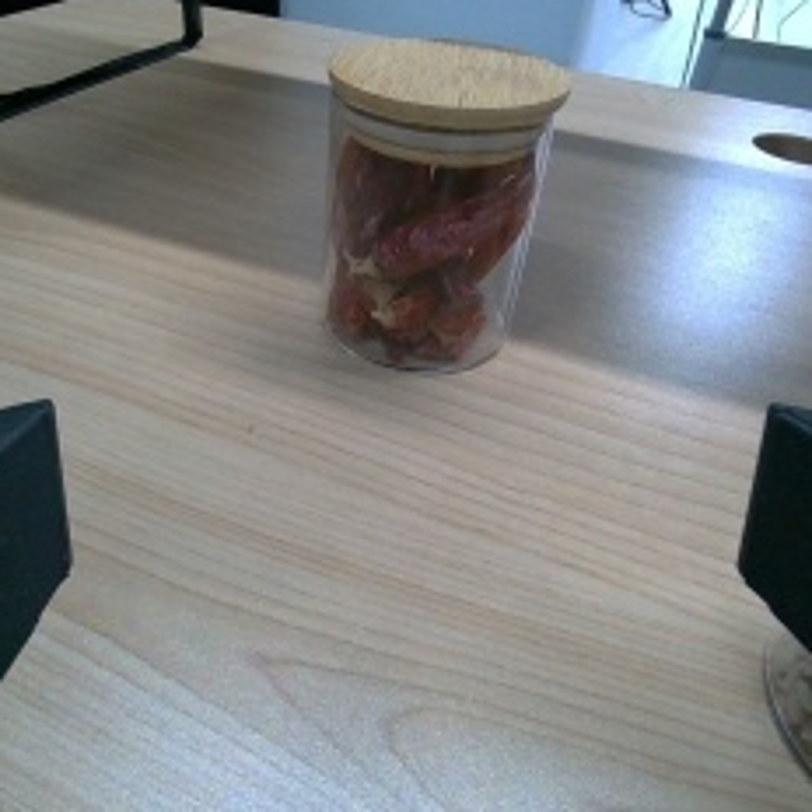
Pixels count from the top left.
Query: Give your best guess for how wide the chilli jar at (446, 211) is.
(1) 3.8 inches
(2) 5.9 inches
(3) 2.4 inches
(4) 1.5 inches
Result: (3)
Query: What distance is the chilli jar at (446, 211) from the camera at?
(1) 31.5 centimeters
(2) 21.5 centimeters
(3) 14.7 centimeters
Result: (2)
